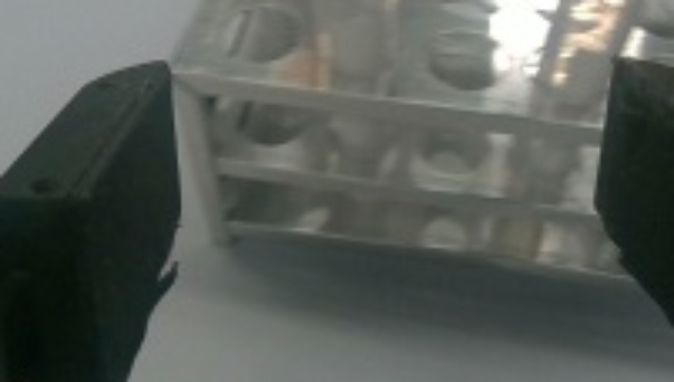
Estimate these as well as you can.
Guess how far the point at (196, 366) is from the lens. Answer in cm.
19.7 cm
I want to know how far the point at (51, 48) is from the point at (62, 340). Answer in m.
0.218 m
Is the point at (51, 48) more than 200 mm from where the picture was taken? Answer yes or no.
yes
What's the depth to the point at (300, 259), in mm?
216 mm
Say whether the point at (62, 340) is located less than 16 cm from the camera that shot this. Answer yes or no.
yes
